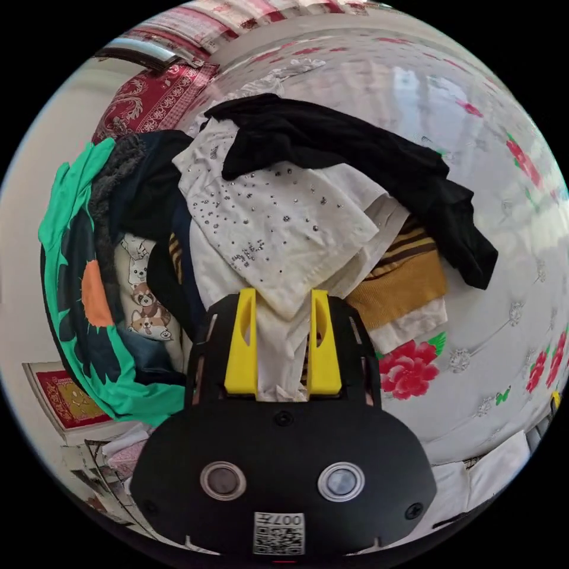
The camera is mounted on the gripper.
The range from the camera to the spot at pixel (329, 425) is 43 mm.
